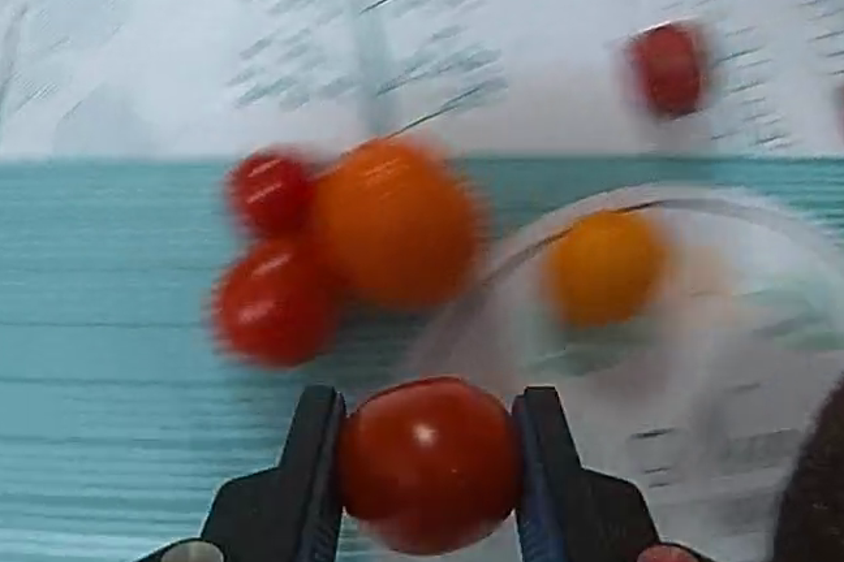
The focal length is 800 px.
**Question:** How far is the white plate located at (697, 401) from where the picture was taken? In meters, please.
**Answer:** Around 0.222 m.

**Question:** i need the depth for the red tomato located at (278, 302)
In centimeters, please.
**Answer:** Around 19.5 cm.

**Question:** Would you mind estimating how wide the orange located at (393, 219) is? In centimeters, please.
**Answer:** I'd estimate 4.5 cm.

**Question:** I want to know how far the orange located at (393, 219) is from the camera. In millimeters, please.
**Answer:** I'd estimate 194 mm.

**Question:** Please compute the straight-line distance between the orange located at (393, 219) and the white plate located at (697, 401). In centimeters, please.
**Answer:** Roughly 10.7 cm in a straight line.

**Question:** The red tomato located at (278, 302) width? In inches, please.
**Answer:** I'd put it at 1.2 in.

